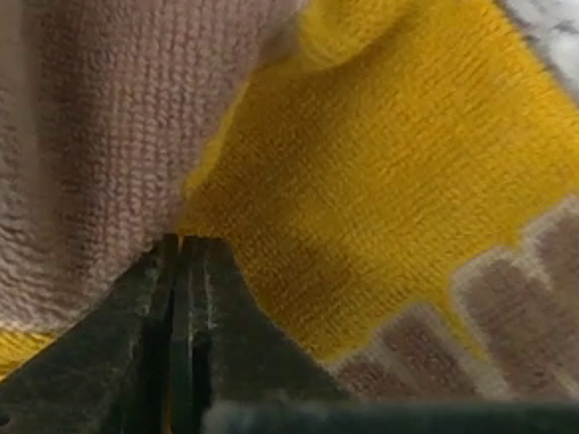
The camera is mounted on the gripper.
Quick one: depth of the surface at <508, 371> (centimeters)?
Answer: 14.0cm
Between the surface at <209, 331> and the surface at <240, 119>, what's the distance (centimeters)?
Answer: 5.9cm
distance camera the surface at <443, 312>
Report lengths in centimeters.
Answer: 14.3cm
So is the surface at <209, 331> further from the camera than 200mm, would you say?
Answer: no
